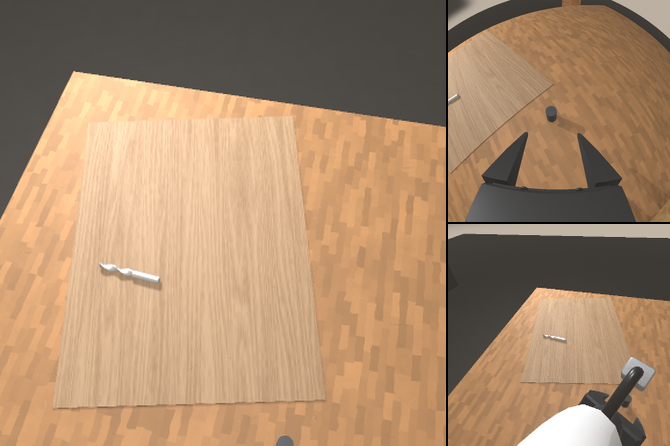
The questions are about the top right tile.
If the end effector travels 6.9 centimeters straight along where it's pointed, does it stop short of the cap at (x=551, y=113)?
no

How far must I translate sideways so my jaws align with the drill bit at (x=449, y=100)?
Something like 0.282 meters left.

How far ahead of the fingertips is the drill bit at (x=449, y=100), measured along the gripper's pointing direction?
Estimated 0.104 meters.

